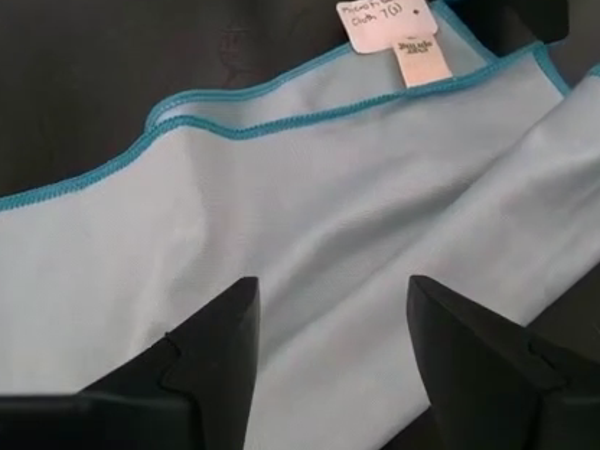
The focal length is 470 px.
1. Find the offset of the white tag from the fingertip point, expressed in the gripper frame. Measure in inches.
Right by 1.5 in / up by 2.7 in / forward by 7.2 in.
